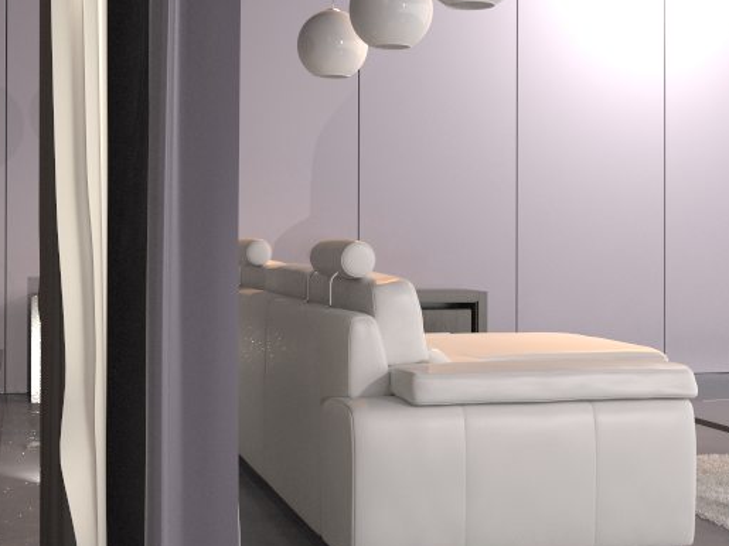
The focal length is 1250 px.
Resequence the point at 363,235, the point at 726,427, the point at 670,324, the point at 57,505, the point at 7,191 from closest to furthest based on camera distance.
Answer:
1. the point at 57,505
2. the point at 726,427
3. the point at 7,191
4. the point at 363,235
5. the point at 670,324

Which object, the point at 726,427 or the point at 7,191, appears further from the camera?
the point at 7,191

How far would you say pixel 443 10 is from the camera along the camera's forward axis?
749cm

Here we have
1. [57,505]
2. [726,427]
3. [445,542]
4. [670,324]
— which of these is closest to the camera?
[57,505]

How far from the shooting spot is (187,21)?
1.39m

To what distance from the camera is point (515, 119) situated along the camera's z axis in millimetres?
7629

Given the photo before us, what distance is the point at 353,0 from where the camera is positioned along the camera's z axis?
14.7ft

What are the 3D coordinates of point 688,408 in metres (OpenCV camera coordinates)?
(0.84, 0.35, 3.28)

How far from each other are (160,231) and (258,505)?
2.81 m

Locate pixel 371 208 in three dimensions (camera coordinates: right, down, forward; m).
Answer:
(0.04, -0.38, 7.41)

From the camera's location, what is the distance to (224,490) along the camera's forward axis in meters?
1.42

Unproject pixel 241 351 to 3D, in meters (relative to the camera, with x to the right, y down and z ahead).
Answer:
(-0.44, 0.28, 4.52)

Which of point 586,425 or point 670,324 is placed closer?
point 586,425

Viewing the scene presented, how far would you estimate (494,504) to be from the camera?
10.2 feet

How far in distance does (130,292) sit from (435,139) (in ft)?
19.2

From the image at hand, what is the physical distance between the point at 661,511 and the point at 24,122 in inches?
186

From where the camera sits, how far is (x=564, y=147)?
25.3ft

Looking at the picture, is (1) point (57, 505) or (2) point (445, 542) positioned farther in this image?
(2) point (445, 542)

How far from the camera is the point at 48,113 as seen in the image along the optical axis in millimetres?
2023

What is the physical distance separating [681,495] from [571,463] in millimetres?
326

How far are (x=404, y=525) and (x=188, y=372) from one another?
1.76 metres

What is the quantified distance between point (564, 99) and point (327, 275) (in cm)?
437

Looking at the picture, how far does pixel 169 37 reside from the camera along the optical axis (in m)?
1.37
